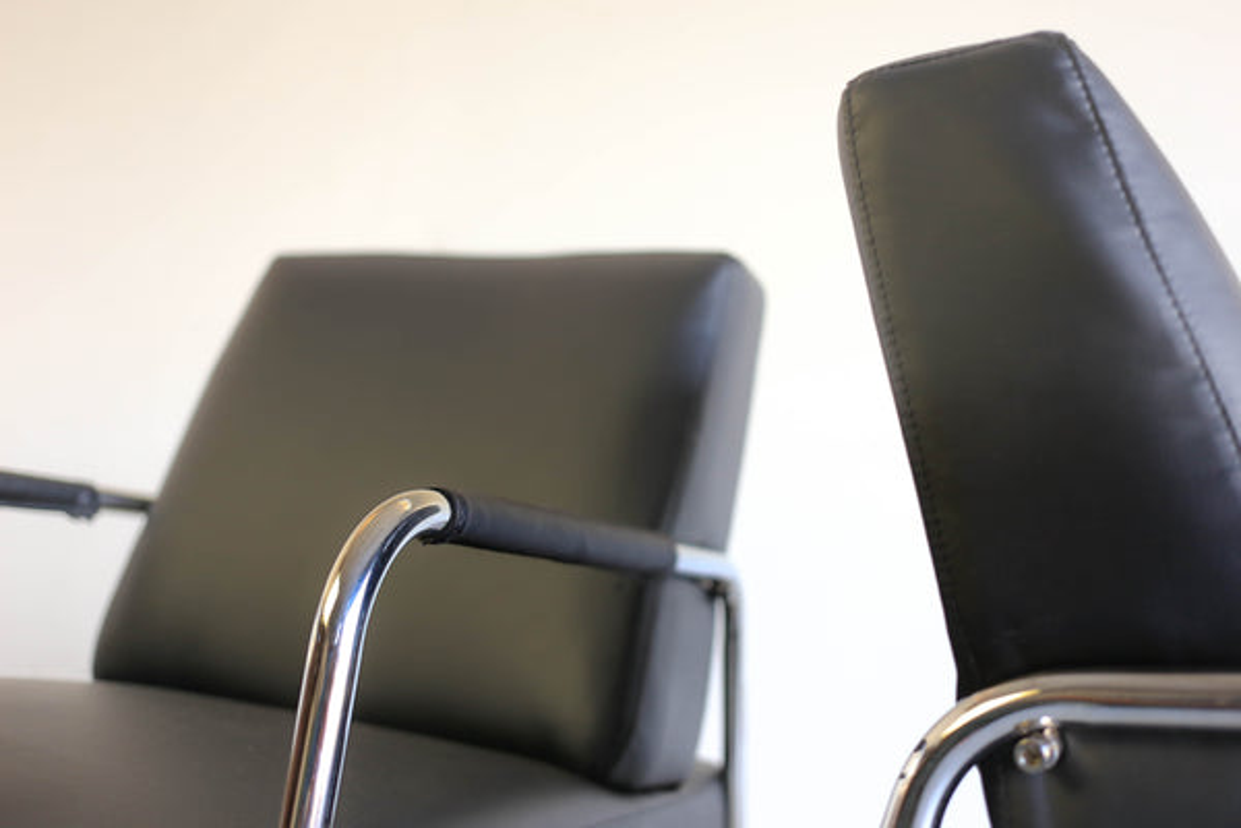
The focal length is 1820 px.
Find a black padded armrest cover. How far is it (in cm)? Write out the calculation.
Pixel: (553, 535)
Edge pixels: (451, 518), (675, 557)
Span in the image = sqrt((675 - 451)^2 + (557 - 518)^2) = 227 px
True span ≈ 14.6 cm
Depth = focal length * true span / span in the image = 1820 * 14.6 / 227 = 117.1 cm
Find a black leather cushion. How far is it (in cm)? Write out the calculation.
Pixel: (480, 429)
Edge pixels: (127, 572), (741, 429)
Span in the image = sqrt((741 - 127)^2 + (572 - 429)^2) = 630 px
True span ≈ 52.9 cm
Depth = focal length * true span / span in the image = 1820 * 52.9 / 630 = 152.8 cm
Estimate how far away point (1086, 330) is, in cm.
89.8
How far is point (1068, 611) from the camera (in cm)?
90.0
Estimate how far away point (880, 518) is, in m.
1.901
